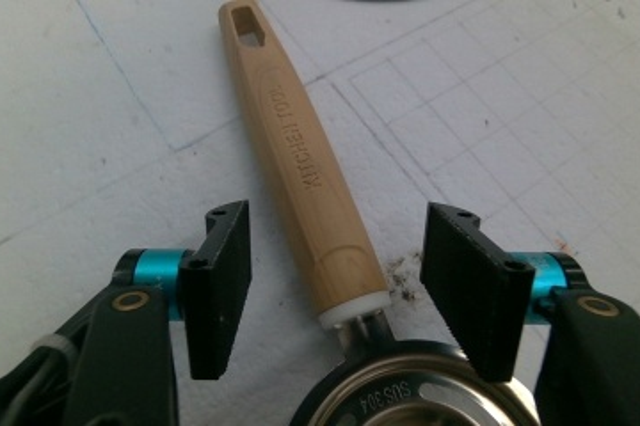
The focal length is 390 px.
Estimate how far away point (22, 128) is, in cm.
13.1
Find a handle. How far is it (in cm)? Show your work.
Position in the image: (297, 169)
Edge pixels: (263, 172), (329, 144)
Apparent size = √((329 - 263)² + (172 - 144)²) = 72 px
True size ≈ 2.1 cm
Depth = focal length · true size / apparent size = 390 · 2.1 / 72 = 11.4 cm
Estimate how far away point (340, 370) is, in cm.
9.6
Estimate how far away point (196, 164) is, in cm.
13.0
